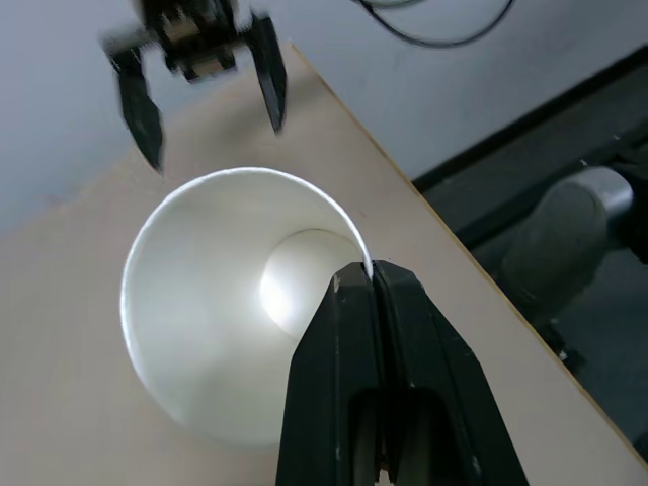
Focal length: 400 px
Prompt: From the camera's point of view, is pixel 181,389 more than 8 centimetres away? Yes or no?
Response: yes

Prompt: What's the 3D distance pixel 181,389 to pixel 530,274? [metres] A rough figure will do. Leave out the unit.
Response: 0.49

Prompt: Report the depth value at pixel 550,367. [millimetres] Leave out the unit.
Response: 272

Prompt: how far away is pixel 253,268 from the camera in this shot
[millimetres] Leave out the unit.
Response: 165

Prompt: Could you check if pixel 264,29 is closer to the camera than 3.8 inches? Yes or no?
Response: no

